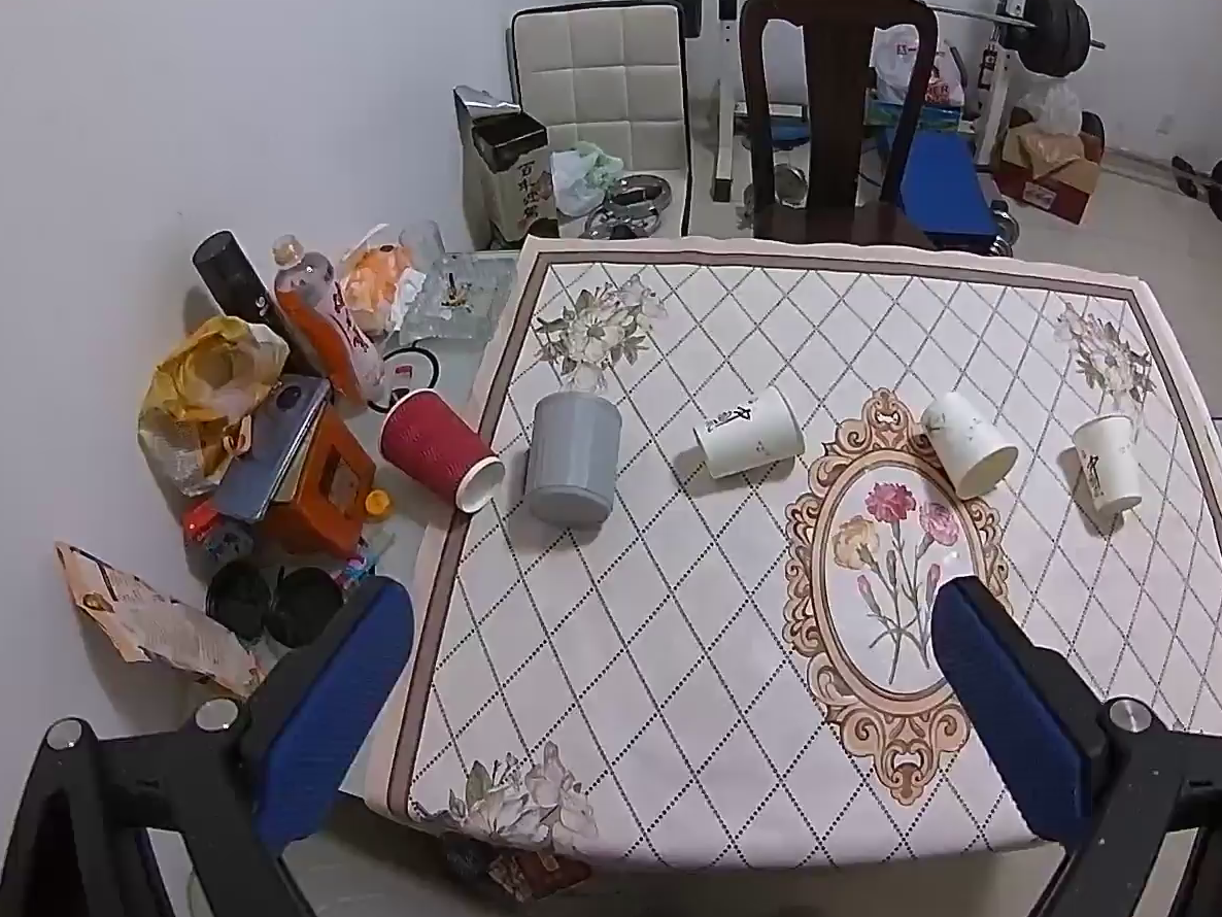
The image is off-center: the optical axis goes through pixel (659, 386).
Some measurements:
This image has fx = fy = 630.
[request] What would the coordinates of the white mug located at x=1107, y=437 be in the camera's reference frame (x right, y up, z backward), in metres?
[reply] (0.441, -0.043, -0.524)
